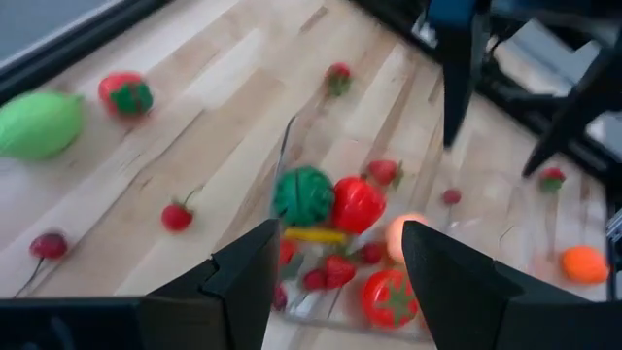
- Imagine looking back at the camera from the far side of the scene. Would the small red berry seen at (452, 194) be on your right or left compared to the strawberry seen at (340, 267)?
Options: left | right
- left
- Once the image is turned upside down by a half-turn rotation, is the small red berry seen at (452, 194) on the left or right of the strawberry seen at (340, 267)?
Options: right | left
- left
- If a gradient fades the image to black at its top edge, which of the red tomato seen at (390, 300) or the small red berry seen at (452, 194) would be dimmed more?
Options: the red tomato | the small red berry
- the small red berry
- Measuring in pixels up from the bottom edge of the photo, is the small red berry seen at (452, 194) at a lesser height than the strawberry seen at (340, 267)?
Options: yes | no
- no
- A time-of-flight sensor at the camera times light round trips. Which gives the shorter round trip: the small red berry seen at (452, 194) or the red tomato seen at (390, 300)?
Options: the red tomato | the small red berry
- the red tomato
